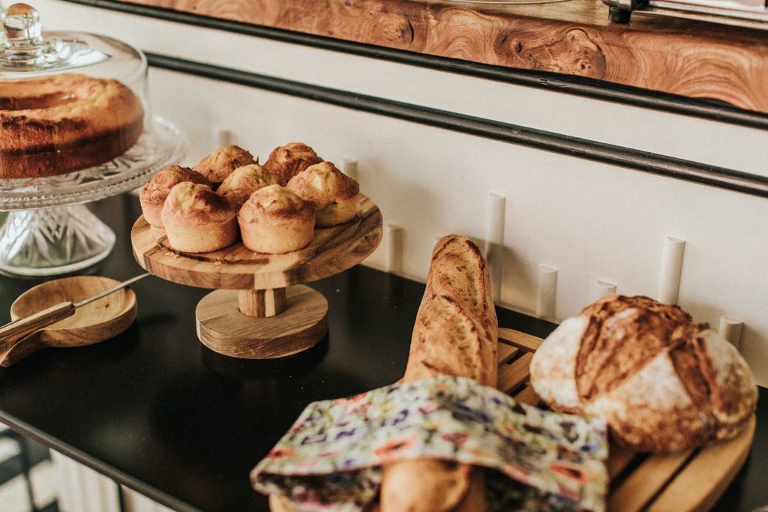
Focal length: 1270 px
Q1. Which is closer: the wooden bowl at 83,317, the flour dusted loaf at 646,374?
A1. the flour dusted loaf

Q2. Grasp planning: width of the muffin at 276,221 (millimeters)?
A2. 82 millimeters

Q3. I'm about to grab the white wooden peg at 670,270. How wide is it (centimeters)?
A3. 2.4 centimeters

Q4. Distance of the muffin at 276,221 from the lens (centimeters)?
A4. 133.2 centimeters

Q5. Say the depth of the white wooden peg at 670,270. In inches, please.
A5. 56.0 inches

